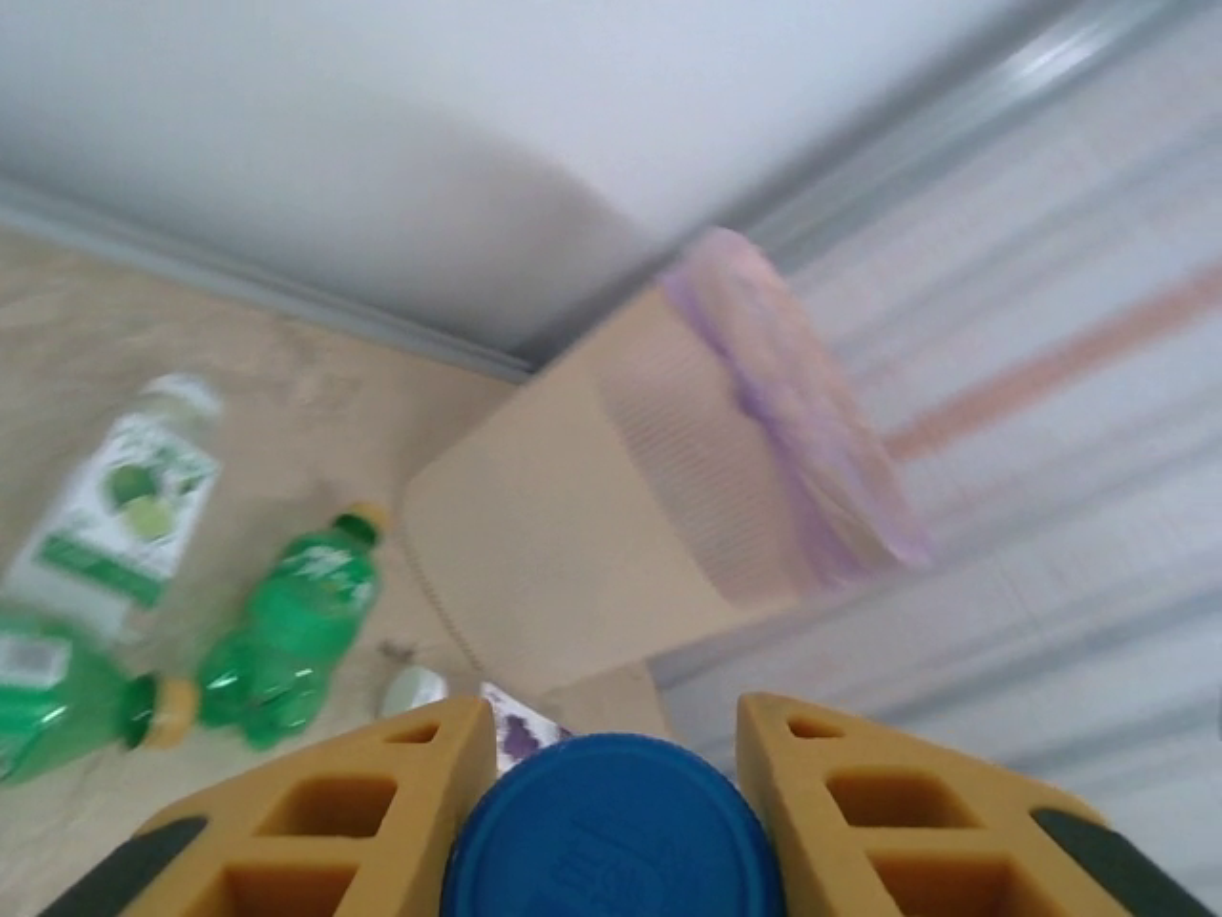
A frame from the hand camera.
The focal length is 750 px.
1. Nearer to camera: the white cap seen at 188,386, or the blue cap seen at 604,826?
the blue cap
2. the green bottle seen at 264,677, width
roughly 0.056 meters
